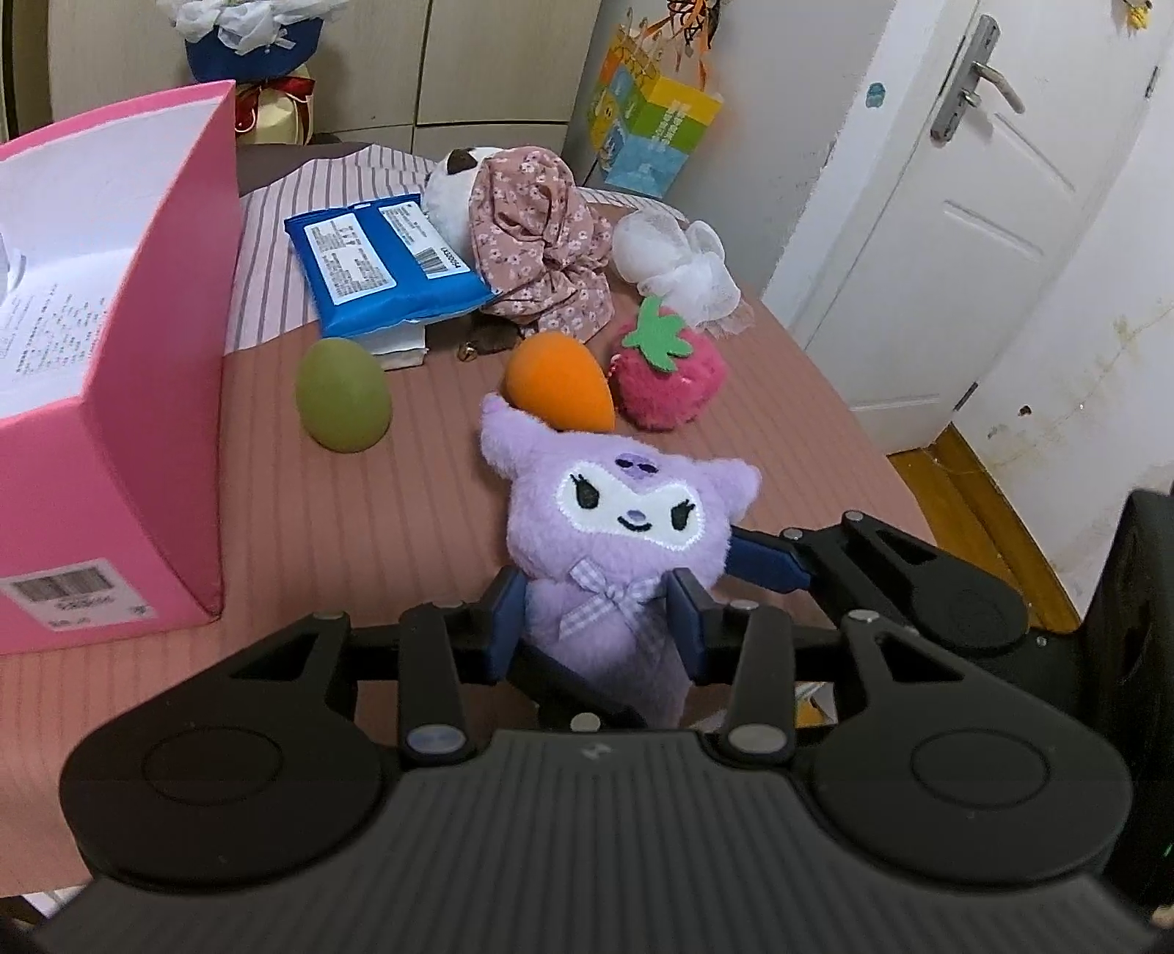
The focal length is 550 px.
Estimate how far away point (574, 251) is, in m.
0.27
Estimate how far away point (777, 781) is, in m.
0.05
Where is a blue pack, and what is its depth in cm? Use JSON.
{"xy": [382, 265], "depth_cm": 23.8}
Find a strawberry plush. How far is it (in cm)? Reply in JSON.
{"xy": [668, 375], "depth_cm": 24.8}
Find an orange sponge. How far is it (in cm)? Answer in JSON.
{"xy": [562, 382], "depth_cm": 23.2}
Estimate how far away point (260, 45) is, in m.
0.44
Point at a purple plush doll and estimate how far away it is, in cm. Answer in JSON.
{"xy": [624, 514], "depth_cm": 16.7}
